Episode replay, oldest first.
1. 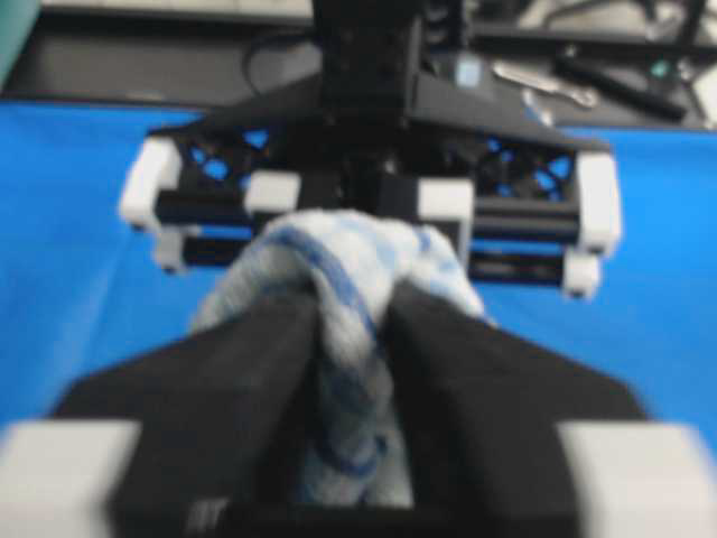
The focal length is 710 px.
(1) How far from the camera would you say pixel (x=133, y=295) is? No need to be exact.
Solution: 51 cm.
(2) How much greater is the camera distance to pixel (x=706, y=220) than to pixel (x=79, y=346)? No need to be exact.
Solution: 48 cm.
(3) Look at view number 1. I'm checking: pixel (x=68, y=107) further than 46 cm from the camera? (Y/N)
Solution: Y.
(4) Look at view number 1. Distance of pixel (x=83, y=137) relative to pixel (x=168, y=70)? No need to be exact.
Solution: 14 cm.
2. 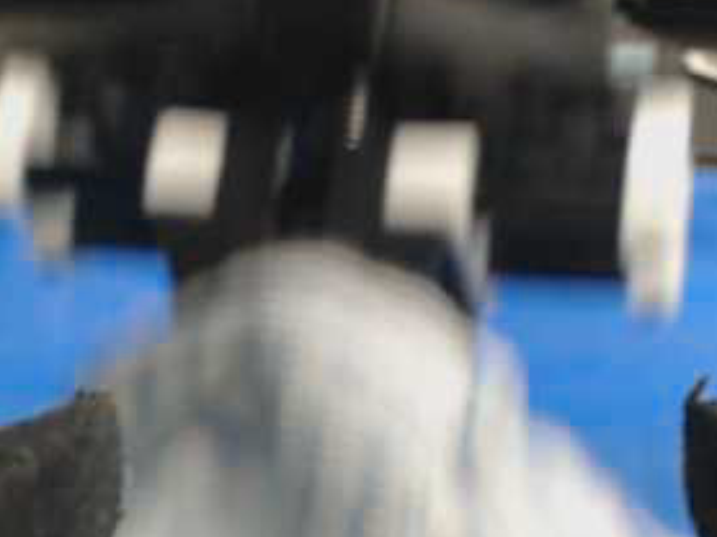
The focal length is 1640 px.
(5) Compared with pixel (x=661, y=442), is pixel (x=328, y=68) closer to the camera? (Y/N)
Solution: Y.
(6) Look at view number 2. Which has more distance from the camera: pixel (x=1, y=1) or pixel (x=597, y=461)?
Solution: Pixel (x=1, y=1).
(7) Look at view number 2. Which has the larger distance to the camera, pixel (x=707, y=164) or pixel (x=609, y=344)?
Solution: Pixel (x=707, y=164).
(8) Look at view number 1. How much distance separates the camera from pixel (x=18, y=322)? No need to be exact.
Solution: 49 cm.
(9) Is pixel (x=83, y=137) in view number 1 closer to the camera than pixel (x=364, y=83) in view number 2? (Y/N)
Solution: N.
